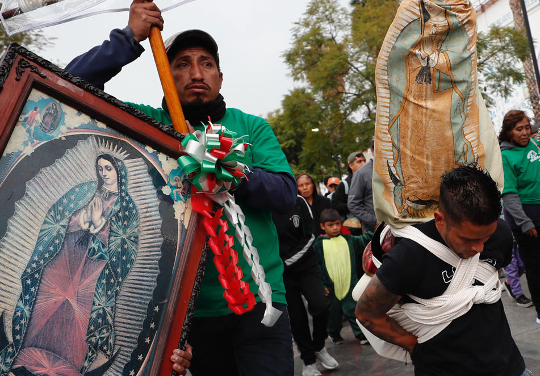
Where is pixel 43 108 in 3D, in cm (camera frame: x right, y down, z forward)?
(-68, -25, 196)

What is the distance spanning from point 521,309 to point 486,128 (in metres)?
4.40

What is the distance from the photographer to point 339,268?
639cm

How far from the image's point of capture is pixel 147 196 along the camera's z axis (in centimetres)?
209

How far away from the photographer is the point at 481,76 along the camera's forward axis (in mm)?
21996

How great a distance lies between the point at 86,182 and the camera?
1991 millimetres

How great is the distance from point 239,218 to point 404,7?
1.16m

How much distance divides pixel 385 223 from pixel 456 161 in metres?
0.43

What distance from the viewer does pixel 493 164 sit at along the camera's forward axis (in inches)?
105

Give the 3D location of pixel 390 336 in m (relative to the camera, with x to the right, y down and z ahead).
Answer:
(0.54, 0.66, 2.65)

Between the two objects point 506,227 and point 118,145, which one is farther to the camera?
point 506,227

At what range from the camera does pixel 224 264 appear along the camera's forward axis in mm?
2177

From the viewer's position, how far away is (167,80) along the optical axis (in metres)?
2.29

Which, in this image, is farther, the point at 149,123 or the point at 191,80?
the point at 191,80

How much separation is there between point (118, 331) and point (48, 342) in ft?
0.68

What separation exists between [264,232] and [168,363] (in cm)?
76

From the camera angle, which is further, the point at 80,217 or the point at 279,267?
the point at 279,267

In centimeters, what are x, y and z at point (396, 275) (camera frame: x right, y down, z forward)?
(54, 37, 248)

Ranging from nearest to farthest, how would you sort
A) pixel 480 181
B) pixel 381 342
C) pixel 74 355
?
pixel 74 355
pixel 480 181
pixel 381 342

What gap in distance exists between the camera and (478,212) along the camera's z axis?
2.27m

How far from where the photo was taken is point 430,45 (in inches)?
97.7

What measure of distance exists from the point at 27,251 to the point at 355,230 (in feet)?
17.8

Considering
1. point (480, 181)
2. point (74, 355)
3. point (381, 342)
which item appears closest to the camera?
point (74, 355)
